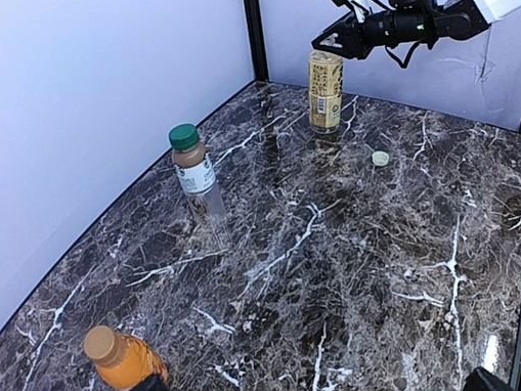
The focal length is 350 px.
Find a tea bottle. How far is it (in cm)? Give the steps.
Location: (324, 90)
Edge pixels: (308, 90), (342, 91)
Apparent size = sqrt((342 - 308)**2 + (91 - 90)**2) = 34 px
True size ~ 6.5 cm
Distance = focal length * true size / apparent size = 350 * 6.5 / 34 = 66.9 cm
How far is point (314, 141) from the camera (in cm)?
69.2
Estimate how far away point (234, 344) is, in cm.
40.6
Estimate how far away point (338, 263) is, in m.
0.484
